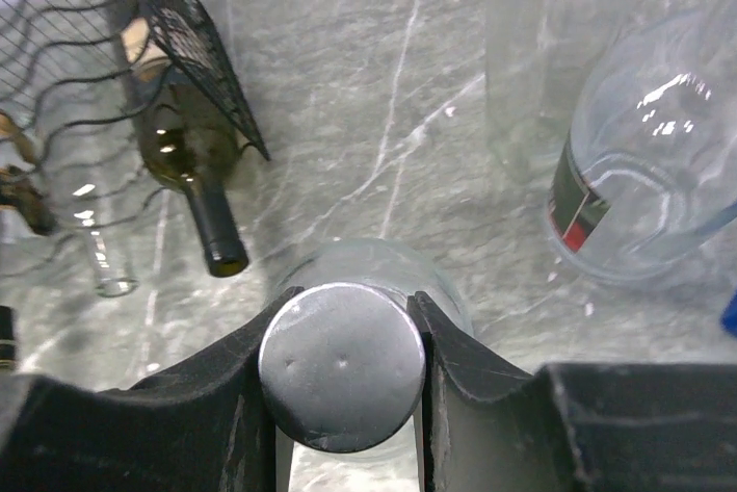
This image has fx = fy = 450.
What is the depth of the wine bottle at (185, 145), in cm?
33.9
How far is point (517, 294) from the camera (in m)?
0.315
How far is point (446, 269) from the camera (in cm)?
33.2
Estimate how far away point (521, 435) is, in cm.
4.3
